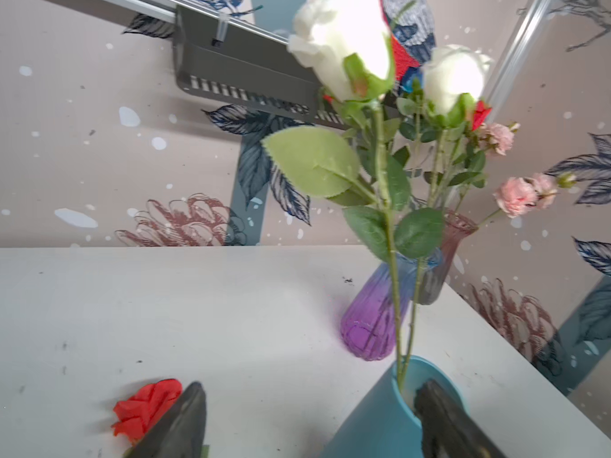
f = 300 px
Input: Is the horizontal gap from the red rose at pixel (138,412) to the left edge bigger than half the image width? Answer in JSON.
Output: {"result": "no"}
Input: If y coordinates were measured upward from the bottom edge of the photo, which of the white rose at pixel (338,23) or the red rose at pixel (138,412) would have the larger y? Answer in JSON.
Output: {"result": "the white rose"}
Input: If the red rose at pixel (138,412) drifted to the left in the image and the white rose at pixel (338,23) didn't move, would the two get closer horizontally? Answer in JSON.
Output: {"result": "no"}
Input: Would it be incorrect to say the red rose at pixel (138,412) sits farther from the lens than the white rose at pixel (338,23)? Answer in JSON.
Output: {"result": "no"}
